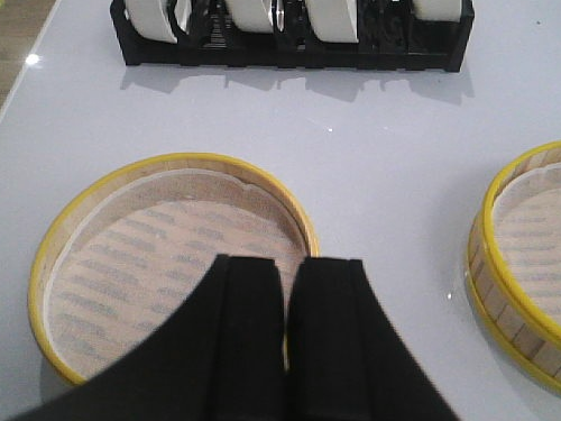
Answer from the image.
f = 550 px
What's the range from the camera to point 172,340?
0.085m
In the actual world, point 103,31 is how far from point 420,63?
0.401m
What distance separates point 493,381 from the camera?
0.432m
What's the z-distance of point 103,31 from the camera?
0.700m
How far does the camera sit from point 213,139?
0.591m
